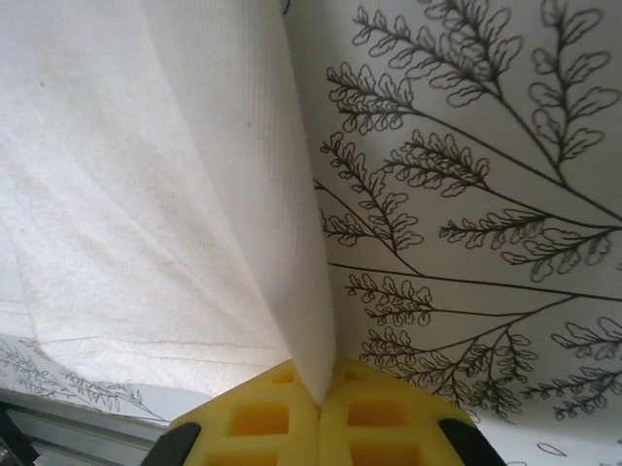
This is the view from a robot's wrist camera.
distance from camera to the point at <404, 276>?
7.8 cm
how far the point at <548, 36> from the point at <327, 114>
3.5 cm
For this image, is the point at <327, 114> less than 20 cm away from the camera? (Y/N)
Y
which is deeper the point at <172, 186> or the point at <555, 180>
the point at <172, 186>
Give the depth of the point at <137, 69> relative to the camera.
8.2 cm
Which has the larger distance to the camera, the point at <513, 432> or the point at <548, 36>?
the point at <513, 432>
